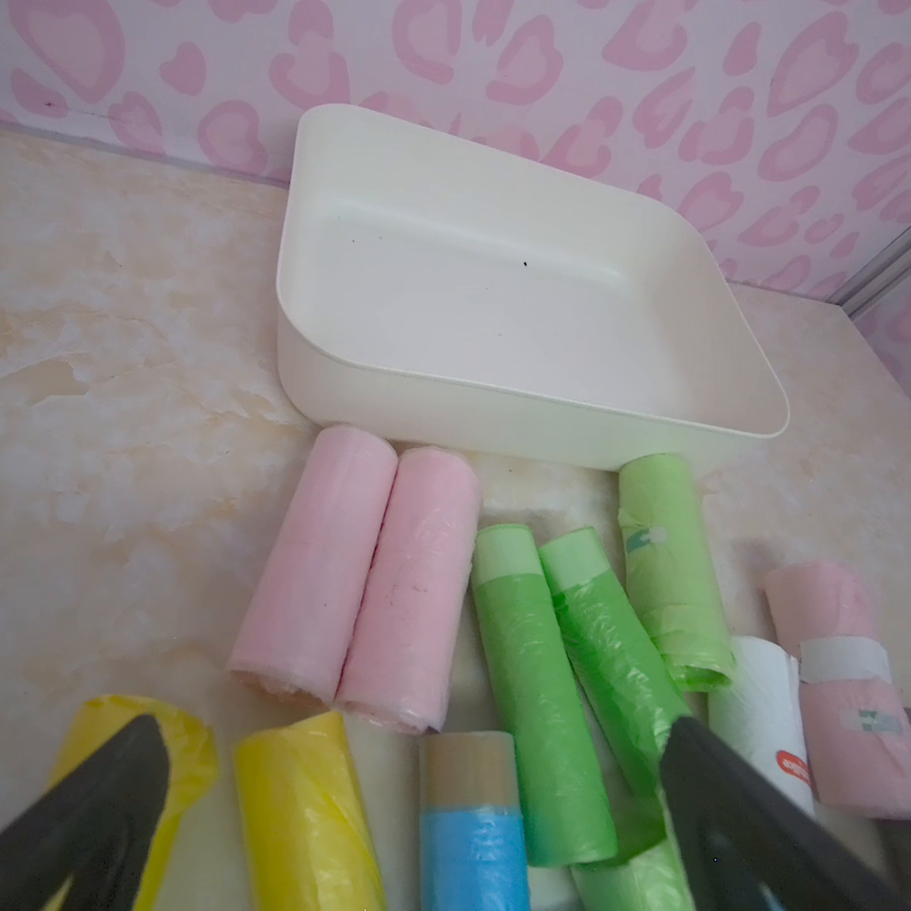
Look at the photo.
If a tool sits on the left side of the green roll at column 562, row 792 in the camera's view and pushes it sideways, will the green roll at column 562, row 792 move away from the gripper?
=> Yes.
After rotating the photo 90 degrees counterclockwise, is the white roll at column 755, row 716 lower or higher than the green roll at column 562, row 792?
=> Higher.
